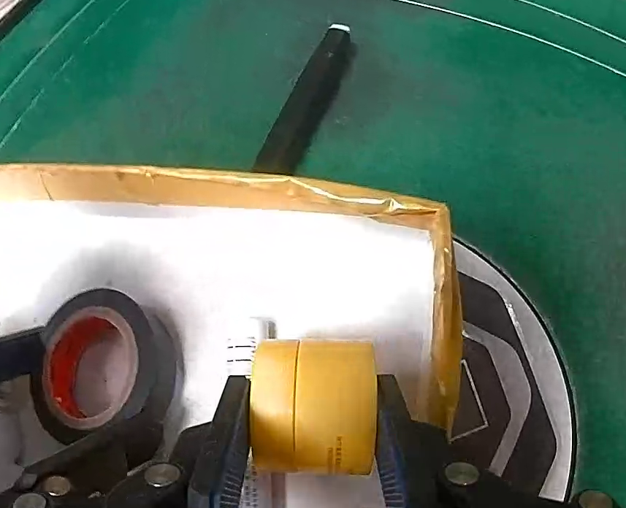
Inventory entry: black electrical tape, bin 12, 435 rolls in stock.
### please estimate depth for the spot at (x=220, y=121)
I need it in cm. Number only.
22.6

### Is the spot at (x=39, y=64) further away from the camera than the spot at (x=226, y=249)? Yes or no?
yes

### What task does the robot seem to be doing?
Picking up or placing an item at a box

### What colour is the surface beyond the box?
Green

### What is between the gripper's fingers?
A yellow cylindrical object, like rolls of tape

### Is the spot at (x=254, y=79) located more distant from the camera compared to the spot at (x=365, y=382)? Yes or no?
yes

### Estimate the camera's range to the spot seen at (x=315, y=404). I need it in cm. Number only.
10.4

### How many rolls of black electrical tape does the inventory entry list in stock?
The entry lists 435 rolls in stock.

